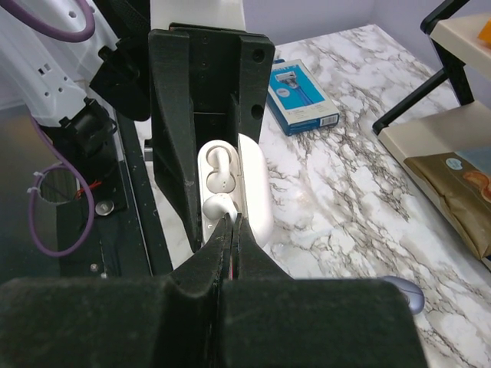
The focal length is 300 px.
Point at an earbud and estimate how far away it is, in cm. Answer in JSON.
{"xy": [219, 205], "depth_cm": 15.5}
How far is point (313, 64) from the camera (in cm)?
73.4
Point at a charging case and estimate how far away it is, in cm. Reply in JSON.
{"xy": [251, 193], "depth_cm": 15.1}
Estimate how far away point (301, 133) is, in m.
0.601
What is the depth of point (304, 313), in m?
0.032
